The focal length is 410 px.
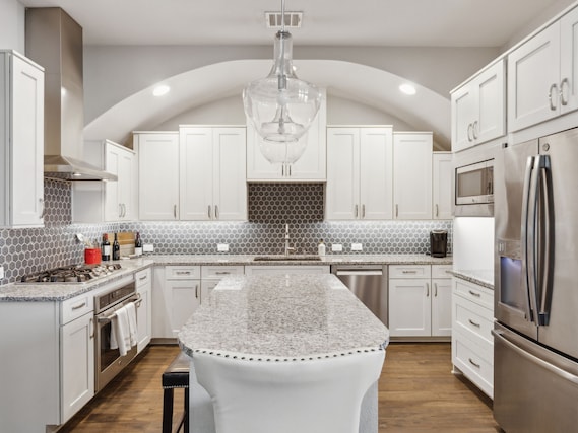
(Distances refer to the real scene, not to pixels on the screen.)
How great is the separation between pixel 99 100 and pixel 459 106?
330 centimetres

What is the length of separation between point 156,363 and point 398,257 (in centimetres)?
286

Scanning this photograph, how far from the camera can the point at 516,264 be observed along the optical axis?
2390mm

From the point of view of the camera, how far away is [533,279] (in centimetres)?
212

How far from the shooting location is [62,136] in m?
3.23

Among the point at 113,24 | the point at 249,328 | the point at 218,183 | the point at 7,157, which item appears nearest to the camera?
the point at 249,328

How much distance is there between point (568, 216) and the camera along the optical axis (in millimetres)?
1947

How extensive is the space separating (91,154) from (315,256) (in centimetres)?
263

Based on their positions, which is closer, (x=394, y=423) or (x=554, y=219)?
(x=554, y=219)

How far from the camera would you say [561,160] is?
2017 millimetres

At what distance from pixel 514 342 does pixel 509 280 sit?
0.35 m

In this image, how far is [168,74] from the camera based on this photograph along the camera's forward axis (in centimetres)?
401

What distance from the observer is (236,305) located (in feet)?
6.99

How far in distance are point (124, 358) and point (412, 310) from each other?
2.93 metres

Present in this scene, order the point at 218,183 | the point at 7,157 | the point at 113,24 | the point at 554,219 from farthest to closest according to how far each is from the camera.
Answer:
the point at 218,183
the point at 113,24
the point at 7,157
the point at 554,219

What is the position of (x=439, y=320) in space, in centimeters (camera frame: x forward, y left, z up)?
(453, -164, -114)

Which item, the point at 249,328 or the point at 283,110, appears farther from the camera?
the point at 283,110

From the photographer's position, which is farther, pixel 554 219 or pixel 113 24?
pixel 113 24

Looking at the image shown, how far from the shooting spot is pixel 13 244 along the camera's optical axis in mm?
3011

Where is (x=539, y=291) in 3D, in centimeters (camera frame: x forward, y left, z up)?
(211, -127, -38)

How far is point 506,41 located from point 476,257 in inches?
82.4

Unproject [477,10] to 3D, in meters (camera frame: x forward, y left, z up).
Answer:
(3.34, -1.52, 1.65)

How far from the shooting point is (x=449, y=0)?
317cm
